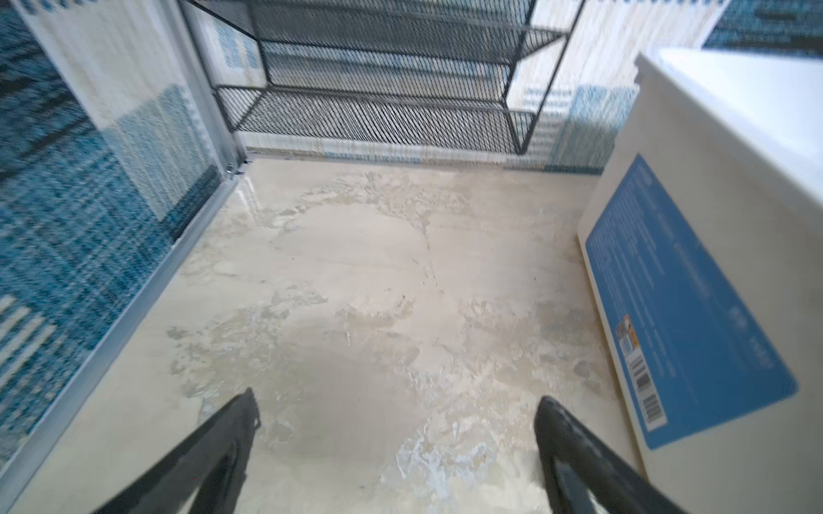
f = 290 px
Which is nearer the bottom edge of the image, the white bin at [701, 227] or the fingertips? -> The fingertips are nearer the bottom of the image than the white bin at [701, 227].
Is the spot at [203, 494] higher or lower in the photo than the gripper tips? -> In the photo, the spot at [203, 494] appears lower than the gripper tips.
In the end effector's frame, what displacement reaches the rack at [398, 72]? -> The hand-frame displacement from the fingertips to the rack at [398, 72] is 1.1 cm right, 11.1 cm up and 37.6 cm forward.
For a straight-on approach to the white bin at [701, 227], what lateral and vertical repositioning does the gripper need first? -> To center the white bin on the tool axis, the gripper moves 17.7 cm right and 2.4 cm up.
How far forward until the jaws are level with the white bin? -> In the gripper's forward direction, the gap from the tips to the white bin measures 8.8 cm.
